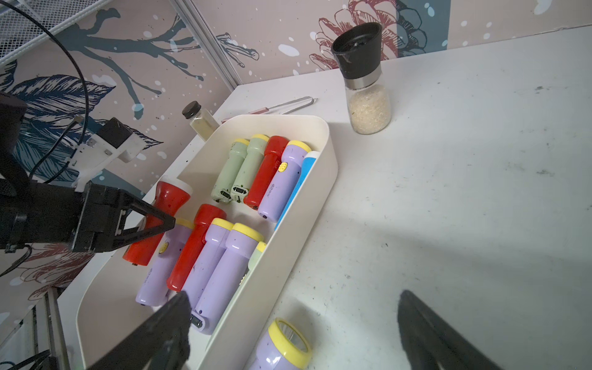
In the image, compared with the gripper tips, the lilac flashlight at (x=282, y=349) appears lower.
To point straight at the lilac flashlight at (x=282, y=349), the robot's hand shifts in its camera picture down.
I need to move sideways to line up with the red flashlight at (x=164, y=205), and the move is 7.3 in left.
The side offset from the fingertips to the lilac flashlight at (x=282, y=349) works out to 0.4 in left.
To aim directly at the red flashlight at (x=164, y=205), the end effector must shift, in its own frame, down.
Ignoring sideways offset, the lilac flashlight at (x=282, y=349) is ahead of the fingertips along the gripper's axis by 1.5 in.
